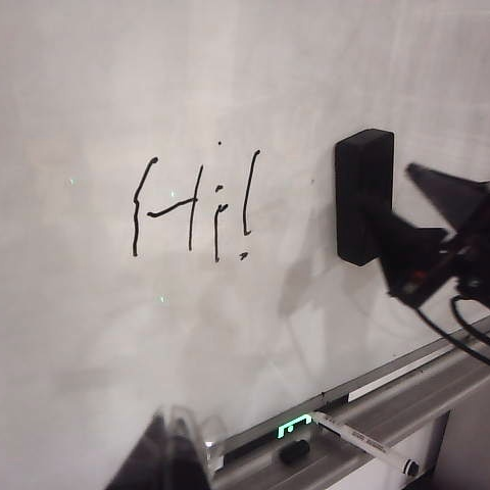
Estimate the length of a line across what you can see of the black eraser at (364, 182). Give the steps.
Actual size ≈ 12.6 cm
Endpoints: (364, 131), (364, 263)
Size in the image = 263 − 131 = 132 px
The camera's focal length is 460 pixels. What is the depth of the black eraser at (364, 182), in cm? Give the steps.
Distance from the camera = focal length × actual size / size in the image = 460 × 12.6 / 132 = 43.9 cm
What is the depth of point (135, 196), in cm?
32.5
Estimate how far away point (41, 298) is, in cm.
31.4
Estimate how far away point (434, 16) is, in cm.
41.9
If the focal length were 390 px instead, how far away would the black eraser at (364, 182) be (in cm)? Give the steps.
Distance from the camera = focal length × actual size / size in the image = 390 × 12.6 / 132 = 37.2 cm
